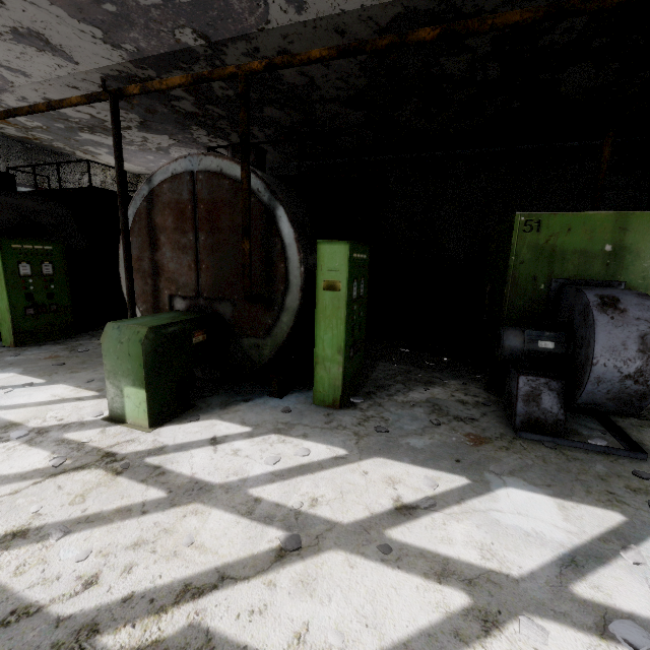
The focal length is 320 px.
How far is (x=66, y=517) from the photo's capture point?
2748 millimetres

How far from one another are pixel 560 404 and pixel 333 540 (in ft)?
11.5

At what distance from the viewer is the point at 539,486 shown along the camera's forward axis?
3.32 meters

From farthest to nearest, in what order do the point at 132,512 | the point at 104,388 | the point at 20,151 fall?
the point at 20,151, the point at 104,388, the point at 132,512

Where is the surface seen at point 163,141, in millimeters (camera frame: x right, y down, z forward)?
(-6920, -7831, 13883)

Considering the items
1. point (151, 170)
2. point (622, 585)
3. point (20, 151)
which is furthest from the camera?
point (151, 170)

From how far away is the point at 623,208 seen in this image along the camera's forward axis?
12.3 metres

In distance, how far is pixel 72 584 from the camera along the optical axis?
7.21 ft

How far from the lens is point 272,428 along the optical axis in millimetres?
4297

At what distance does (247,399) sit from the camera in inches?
202

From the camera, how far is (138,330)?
403 cm

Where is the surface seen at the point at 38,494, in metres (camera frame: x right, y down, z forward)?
(-2.65, 1.56, 3.00)

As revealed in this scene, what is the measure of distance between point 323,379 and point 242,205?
270 cm

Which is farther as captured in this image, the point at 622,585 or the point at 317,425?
the point at 317,425

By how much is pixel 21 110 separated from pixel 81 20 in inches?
120

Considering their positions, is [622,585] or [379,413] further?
[379,413]

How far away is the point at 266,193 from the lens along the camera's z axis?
183 inches

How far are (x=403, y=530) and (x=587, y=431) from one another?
346 cm

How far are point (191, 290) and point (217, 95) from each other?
25.4ft

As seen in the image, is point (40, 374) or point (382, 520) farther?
point (40, 374)

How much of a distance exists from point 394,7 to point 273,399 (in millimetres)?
7554

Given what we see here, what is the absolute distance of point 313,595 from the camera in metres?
2.18

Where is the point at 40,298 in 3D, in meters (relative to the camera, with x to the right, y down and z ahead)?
(-6.84, -0.65, 7.80)
